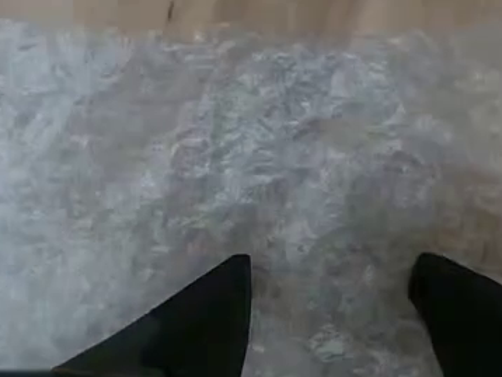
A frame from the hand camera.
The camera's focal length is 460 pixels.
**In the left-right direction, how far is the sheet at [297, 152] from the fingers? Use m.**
left: 0.011 meters

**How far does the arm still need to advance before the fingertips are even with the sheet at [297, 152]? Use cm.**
about 1.4 centimeters

